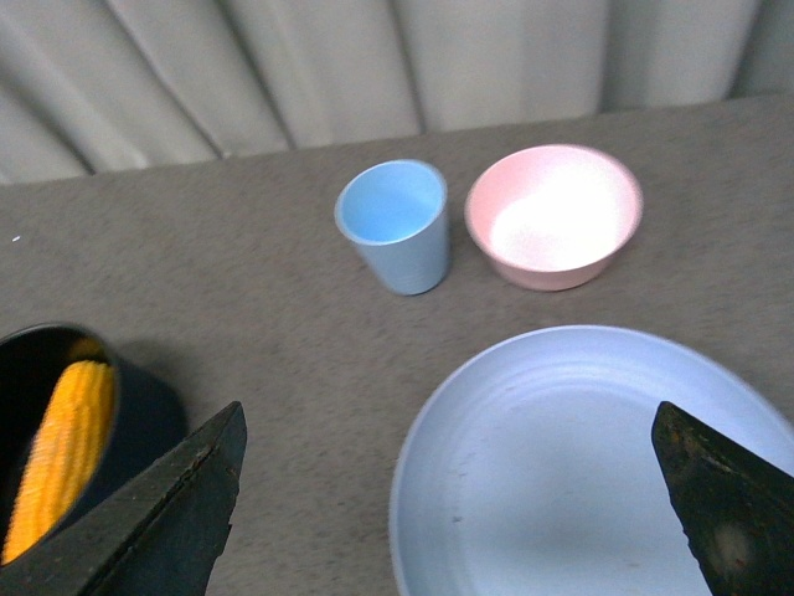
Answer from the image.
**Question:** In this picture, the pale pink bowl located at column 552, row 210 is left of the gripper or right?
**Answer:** Right.

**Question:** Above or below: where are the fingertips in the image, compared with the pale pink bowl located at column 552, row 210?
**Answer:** Below.

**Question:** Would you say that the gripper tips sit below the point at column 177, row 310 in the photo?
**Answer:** Yes.

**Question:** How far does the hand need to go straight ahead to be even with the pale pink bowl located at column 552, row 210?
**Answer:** Approximately 12.1 inches.

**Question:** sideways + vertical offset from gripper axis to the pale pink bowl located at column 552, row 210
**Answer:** Right 4.6 inches, down 2.5 inches.

